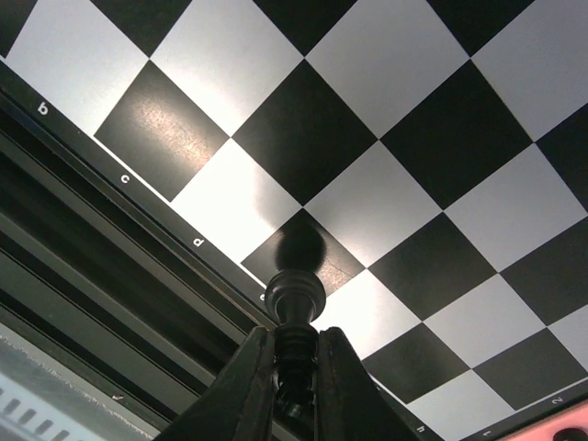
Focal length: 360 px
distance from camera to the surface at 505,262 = 12.0 centimeters
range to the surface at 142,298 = 17.2 centimeters
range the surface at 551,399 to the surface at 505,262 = 7.1 centimeters
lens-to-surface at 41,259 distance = 16.0 centimeters
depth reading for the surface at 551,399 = 14.4 centimeters
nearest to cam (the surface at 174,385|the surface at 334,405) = the surface at 334,405
